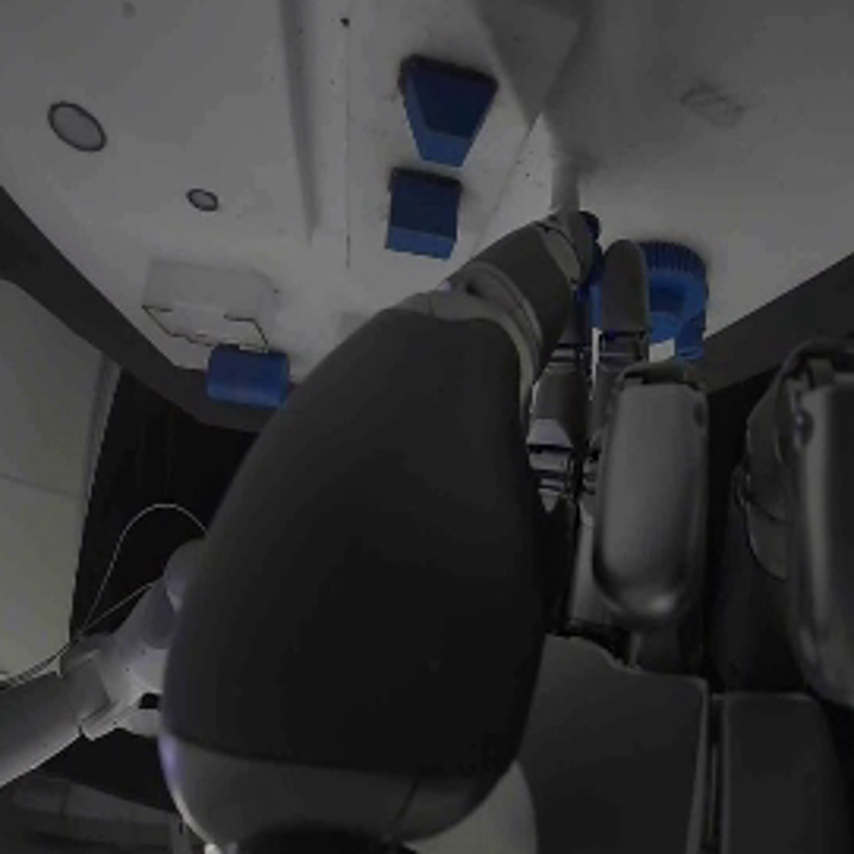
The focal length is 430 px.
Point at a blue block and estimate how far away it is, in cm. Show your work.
Position in the image: (445, 108)
Endpoints: (422, 159), (453, 67)
Size in pixels = sqrt((453 - 422)^2 + (159 - 67)^2) = 97 px
Physical size ≈ 2.0 cm
Distance from the camera = focal length * physical size / size in pixels = 430 * 2.0 / 97 = 8.9 cm
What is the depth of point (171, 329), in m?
0.215
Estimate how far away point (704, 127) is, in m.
0.113
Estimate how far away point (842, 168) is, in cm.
11.3
